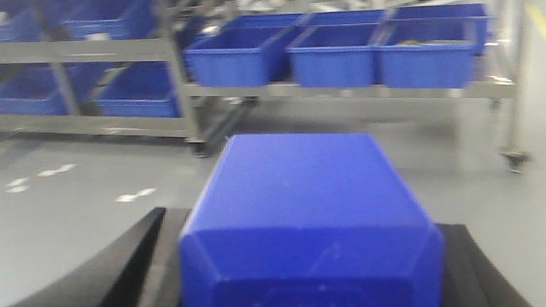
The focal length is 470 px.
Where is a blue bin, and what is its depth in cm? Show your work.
Position in the image: (331, 55)
Endpoints: (290, 55), (373, 55)
Apparent size = 373 - 290 = 83 px
Actual size ≈ 33.3 cm
Distance = focal length × actual size / apparent size = 470 × 33.3 / 83 = 188.6 cm
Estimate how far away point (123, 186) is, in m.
2.177
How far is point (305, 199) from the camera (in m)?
0.090
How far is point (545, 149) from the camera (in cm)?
211.8
